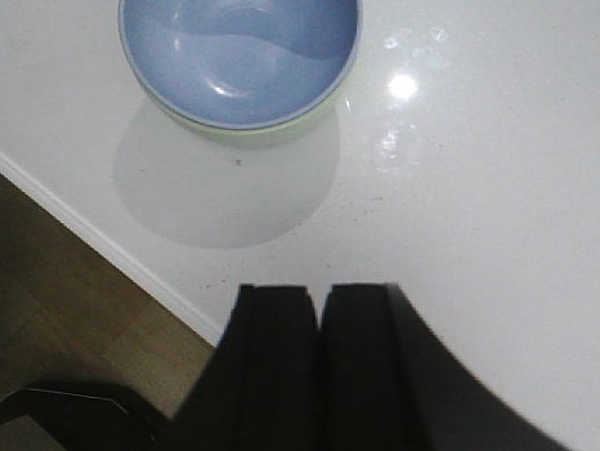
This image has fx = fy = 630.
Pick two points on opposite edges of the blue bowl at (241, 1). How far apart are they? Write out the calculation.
Real span ≈ 13.5 cm
Edges: (120, 16), (359, 16)
Apparent span = 359 − 120 = 239 px
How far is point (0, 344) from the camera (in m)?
1.082
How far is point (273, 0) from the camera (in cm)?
41.4
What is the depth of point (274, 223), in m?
0.383
